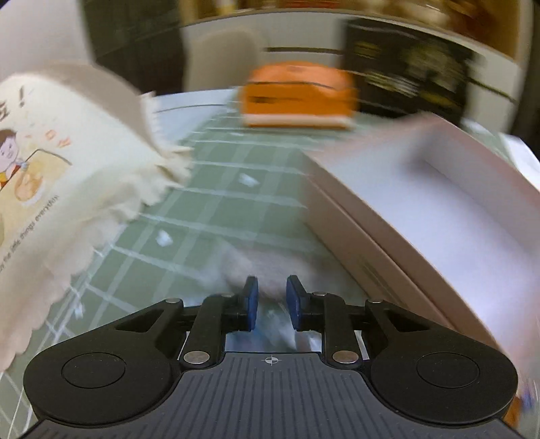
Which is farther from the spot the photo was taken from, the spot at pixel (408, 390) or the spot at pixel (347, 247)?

spot at pixel (347, 247)

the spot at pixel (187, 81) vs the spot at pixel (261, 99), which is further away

spot at pixel (187, 81)

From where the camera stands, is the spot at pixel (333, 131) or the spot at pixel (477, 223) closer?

spot at pixel (477, 223)

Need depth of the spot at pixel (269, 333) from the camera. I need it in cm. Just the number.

15.7

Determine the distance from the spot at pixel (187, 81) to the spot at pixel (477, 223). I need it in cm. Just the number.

121.3

